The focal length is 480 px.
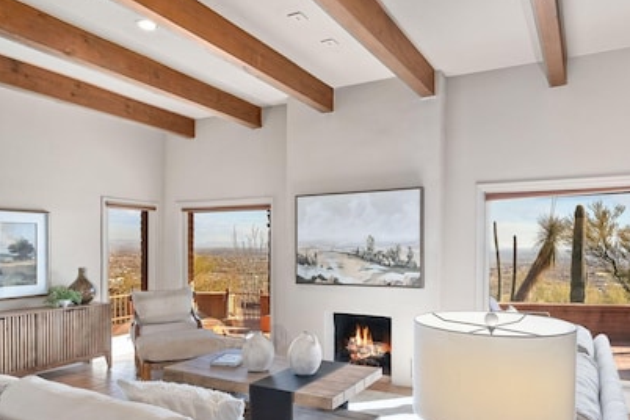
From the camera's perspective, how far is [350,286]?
4.93m

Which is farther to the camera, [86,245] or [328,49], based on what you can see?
[86,245]

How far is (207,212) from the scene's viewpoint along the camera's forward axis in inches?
260

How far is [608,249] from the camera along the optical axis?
428 centimetres

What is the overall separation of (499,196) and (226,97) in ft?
10.3

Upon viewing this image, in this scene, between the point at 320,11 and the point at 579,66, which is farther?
the point at 579,66

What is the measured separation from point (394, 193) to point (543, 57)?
1.72 metres

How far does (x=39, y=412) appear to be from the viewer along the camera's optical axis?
1.67 metres

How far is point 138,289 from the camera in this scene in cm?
674

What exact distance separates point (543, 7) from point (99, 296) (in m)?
5.55

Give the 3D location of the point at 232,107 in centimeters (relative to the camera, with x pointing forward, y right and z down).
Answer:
(558, -94, -118)

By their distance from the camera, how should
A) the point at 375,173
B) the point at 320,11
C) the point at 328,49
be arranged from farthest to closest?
the point at 375,173
the point at 328,49
the point at 320,11

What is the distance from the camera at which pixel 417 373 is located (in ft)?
4.46

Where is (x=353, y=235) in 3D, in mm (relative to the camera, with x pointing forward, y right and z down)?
(4910, 398, 271)

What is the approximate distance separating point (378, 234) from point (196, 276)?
3074 millimetres

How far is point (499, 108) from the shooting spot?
4476 mm

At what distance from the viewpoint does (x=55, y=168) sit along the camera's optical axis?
5.55m

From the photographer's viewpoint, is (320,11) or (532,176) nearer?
(320,11)

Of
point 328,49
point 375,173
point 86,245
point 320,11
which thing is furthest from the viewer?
point 86,245

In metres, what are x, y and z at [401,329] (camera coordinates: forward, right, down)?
(4.65, 0.86, 1.18)

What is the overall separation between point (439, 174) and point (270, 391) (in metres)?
2.58

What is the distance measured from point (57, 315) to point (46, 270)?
61cm

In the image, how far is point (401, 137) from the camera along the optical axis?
4754 millimetres
